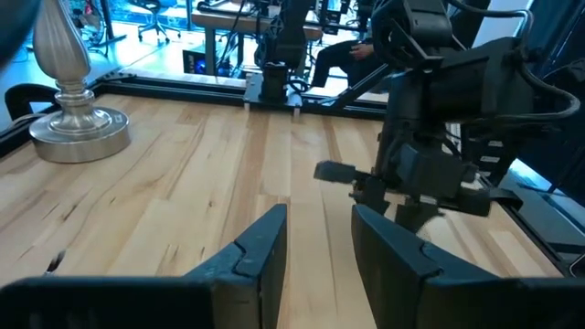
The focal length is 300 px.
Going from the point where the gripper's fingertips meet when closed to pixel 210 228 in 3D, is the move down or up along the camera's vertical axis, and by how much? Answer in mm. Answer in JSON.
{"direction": "down", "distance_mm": 51}

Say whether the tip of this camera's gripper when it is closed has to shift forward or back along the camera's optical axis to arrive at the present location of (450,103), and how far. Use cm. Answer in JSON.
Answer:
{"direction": "forward", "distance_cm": 14.3}

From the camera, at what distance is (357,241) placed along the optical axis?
98 mm

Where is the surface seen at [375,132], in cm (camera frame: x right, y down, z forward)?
(16.4, -7.0, 60.2)

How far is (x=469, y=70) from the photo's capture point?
240mm

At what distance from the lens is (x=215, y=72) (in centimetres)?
185.5

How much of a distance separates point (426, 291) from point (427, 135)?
0.811 ft

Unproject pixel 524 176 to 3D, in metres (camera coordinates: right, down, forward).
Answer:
(1.725, 0.071, 2.199)

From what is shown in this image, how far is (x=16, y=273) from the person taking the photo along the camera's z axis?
0.877 feet

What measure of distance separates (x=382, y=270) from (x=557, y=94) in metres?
0.263

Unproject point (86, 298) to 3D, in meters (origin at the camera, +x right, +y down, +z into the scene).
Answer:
(-0.025, 0.016, 0.036)

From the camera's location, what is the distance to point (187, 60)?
2.200 m

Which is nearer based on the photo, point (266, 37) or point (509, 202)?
point (509, 202)

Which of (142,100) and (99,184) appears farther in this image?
(142,100)

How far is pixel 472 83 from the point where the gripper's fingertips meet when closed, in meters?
0.204

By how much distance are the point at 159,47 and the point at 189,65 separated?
1.750m

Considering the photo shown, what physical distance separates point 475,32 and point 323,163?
0.469 metres

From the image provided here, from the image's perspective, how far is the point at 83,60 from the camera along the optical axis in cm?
38.8

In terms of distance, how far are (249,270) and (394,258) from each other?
35 millimetres

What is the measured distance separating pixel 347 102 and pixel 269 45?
7.96 inches

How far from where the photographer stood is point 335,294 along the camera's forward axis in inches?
11.29

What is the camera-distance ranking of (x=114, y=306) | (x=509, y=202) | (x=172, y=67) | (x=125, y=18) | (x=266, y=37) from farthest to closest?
(x=125, y=18) > (x=172, y=67) > (x=266, y=37) > (x=509, y=202) > (x=114, y=306)

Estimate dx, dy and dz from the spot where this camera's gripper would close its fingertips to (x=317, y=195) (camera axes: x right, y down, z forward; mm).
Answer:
(22, 20, 303)

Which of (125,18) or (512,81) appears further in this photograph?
(125,18)

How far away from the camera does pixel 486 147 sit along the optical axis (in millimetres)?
682

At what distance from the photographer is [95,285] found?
3.5cm

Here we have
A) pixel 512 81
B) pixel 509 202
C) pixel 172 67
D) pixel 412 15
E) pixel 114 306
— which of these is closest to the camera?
pixel 114 306
